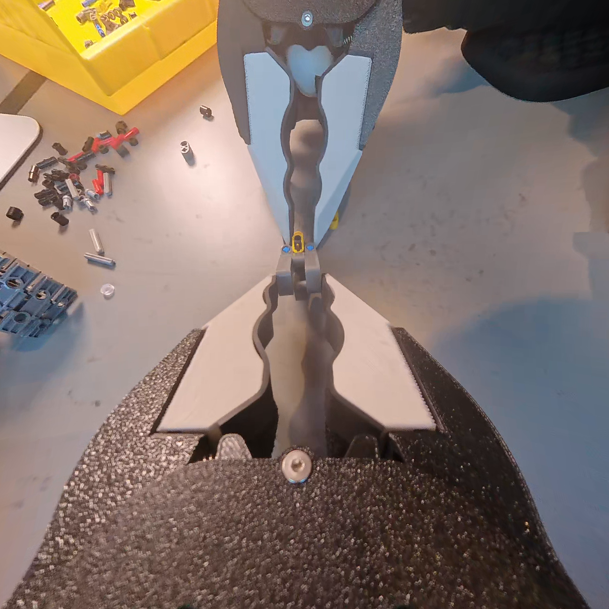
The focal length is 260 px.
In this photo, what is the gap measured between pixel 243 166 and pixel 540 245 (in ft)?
0.772

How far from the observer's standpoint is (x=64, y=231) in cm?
20.6

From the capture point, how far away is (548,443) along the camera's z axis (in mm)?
136

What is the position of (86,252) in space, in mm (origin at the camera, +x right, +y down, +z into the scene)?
(-165, -39, 193)

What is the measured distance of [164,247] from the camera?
0.196m

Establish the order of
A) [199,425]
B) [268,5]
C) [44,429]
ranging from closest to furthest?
1. [199,425]
2. [268,5]
3. [44,429]

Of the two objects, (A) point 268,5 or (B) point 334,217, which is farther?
(B) point 334,217

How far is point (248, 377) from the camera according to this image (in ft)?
0.250

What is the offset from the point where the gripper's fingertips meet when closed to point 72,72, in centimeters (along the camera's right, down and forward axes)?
(-20.9, -19.4, 7.7)

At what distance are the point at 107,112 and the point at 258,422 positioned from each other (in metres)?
0.347

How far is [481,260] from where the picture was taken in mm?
177

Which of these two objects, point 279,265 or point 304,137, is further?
point 304,137

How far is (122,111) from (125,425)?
316 millimetres

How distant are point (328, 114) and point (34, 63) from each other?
35.2 cm

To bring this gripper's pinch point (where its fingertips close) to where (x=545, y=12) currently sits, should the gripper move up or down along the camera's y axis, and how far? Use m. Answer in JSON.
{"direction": "up", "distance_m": 0.230}

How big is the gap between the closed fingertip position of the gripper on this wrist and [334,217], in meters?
0.064

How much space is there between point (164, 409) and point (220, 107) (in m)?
0.290

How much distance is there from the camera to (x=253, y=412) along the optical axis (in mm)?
68

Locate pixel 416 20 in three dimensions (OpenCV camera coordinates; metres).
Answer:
(0.093, -0.236, 0.212)

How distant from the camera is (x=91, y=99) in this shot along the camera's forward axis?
25.9 cm

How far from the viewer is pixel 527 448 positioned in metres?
0.135

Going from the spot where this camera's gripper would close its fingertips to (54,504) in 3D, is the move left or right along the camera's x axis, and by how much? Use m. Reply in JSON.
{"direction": "left", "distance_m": 0.136}

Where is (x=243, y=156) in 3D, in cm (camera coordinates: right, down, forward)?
(-5.4, -13.0, 22.5)

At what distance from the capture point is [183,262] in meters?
0.190

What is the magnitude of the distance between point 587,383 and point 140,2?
1.950 ft

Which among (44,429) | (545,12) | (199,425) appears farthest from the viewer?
(545,12)
